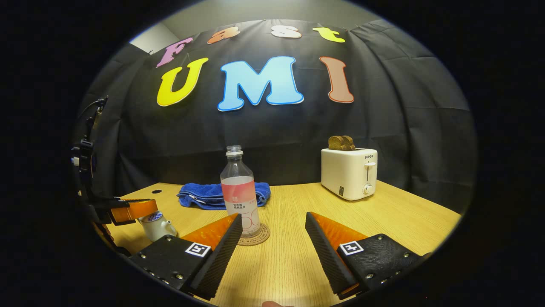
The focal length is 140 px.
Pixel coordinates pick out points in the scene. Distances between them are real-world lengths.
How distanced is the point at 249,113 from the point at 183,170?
0.416 meters

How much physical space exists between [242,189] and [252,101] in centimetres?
40.5

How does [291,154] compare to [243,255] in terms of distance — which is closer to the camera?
[243,255]

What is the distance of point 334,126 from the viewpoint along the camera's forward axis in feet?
1.633

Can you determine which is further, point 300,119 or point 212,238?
point 300,119

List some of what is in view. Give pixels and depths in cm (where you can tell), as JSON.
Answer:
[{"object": "white toaster", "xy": [349, 173], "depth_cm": 31.4}, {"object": "teapot", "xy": [156, 226]}, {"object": "round coaster", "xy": [256, 239], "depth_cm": 21.2}, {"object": "water bottle", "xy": [239, 197]}, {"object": "folded blue towel", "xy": [208, 195], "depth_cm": 35.1}, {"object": "wooden table", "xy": [383, 217]}]

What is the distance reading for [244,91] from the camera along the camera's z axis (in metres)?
0.471

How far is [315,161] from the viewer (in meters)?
0.512

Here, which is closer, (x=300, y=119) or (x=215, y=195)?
(x=215, y=195)

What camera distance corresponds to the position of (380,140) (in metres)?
0.489

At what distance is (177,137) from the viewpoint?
50.2cm

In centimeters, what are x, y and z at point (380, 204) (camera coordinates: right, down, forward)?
(29.2, 14.4, 26.3)

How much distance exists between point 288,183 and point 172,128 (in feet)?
1.959

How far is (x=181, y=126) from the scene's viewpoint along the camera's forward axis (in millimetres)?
494

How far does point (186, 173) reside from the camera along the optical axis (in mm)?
533

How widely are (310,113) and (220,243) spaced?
521 millimetres

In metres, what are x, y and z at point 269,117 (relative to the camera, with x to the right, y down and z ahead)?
(-0.015, -0.164, 0.487)

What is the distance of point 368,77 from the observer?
46.5cm
